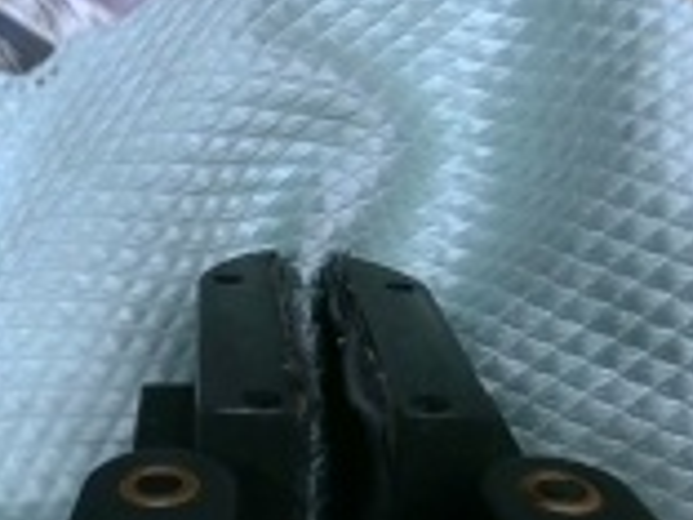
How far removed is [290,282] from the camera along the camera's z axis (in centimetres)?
10.2

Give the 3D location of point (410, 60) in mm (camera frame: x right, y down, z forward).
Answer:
(7, -23, 116)

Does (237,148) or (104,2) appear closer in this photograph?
(237,148)

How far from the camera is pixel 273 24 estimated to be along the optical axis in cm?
11.8

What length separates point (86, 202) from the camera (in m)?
0.103

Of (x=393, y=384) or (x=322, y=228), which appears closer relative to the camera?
(x=393, y=384)

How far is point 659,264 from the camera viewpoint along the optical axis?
10.4 cm

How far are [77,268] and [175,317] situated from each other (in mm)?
12

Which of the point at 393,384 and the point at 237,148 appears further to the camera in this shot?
the point at 237,148

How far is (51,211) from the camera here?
0.338 ft

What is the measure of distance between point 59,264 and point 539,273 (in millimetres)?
51

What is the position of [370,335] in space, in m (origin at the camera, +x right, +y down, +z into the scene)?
(0.002, 0.007, 0.086)

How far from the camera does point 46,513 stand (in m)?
0.091

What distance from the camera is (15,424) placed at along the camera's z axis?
0.092 m

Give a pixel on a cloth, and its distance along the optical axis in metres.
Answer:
[442, 175], 0.111 metres

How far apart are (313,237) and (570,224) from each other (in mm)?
27

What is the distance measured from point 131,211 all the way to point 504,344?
42 mm

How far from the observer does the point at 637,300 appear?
0.103 metres
